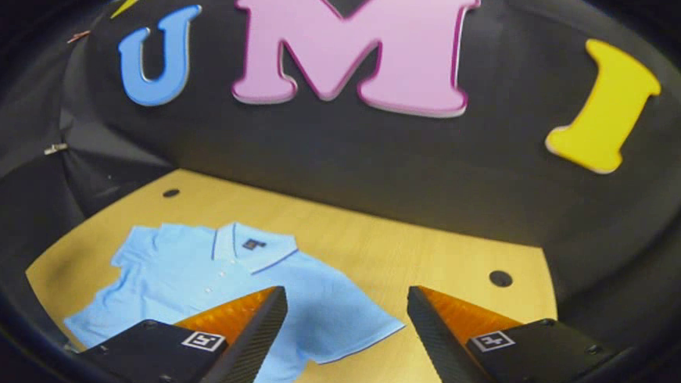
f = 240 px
Camera-to-point (467, 210) range? Reply in plain English.
=> Point (467, 210) sits about 44.6 cm away.
What depth does the camera see the light blue polo shirt @ (213, 280) at? Reply in plain English.
=> 34.7 cm from the camera.
Which of point (264, 111) and point (237, 141) is at the front, depth-wise? Reply in plain English.
=> Point (264, 111) is in front.
